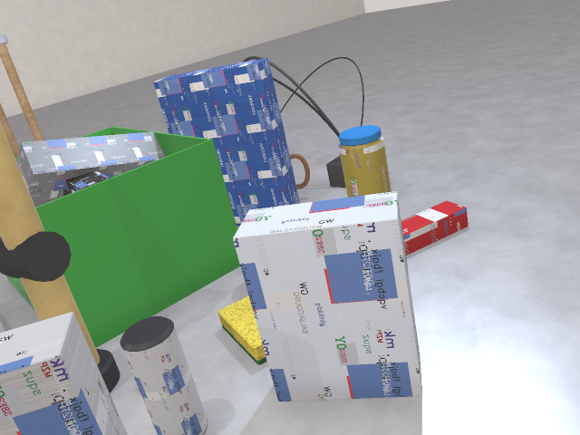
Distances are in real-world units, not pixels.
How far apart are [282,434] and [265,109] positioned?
0.571m

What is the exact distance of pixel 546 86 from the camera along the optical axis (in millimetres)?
1526

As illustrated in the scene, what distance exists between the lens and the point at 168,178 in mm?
779

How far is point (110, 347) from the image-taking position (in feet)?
2.456

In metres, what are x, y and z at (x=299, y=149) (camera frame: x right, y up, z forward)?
(0.026, 0.187, 1.458)

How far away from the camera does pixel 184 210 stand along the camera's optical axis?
0.806 m

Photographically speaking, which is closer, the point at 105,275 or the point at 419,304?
the point at 419,304

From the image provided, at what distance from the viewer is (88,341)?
2.107 ft

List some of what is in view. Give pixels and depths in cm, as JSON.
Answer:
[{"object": "jar", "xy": [364, 160], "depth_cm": 93.5}, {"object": "box", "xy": [236, 130], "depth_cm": 96.3}, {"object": "can", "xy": [164, 377], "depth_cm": 50.8}]

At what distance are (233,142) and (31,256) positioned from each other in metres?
0.481

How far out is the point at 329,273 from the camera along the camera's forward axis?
1.631 feet

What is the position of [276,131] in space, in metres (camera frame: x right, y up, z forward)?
(-0.024, 0.156, 0.960)

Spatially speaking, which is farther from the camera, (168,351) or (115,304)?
(115,304)

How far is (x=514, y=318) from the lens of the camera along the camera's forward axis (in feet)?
2.040

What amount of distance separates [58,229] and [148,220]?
0.408 feet

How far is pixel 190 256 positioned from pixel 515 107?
3.322 feet

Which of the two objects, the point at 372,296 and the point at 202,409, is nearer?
the point at 372,296

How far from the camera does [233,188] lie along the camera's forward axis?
3.345ft
